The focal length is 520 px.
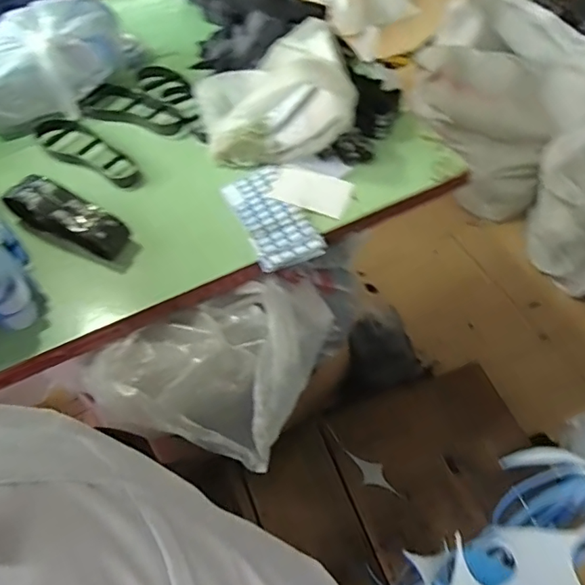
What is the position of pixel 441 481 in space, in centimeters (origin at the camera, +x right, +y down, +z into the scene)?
(40.5, 51.2, 140.9)

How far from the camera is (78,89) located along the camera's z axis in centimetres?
114.1

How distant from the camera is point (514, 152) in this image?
1766 mm

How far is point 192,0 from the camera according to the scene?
1383mm

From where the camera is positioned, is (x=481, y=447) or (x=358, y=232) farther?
(x=481, y=447)

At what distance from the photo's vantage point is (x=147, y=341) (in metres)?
0.93

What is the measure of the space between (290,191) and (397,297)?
2.943ft

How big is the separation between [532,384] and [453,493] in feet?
1.69

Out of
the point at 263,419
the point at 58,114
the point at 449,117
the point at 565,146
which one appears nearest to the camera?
the point at 263,419

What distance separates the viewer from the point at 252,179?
42.37 inches

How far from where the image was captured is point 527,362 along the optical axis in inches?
66.03

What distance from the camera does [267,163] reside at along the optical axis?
1.11 metres

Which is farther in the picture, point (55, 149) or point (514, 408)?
point (514, 408)

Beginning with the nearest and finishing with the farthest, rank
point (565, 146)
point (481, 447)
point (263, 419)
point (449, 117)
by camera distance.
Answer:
point (263, 419), point (481, 447), point (565, 146), point (449, 117)

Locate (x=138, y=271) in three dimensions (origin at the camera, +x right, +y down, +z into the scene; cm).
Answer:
(-31.8, -4.4, 107.1)

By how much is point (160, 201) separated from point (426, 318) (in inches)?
42.71

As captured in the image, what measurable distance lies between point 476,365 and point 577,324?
0.51 m

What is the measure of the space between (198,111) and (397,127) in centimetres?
44.4

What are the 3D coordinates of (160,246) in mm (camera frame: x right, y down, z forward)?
(-272, -94, 1072)

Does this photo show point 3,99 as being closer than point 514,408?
Yes

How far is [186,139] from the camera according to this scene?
3.770ft

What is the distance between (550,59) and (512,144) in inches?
11.81

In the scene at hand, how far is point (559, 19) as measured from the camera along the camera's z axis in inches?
68.83
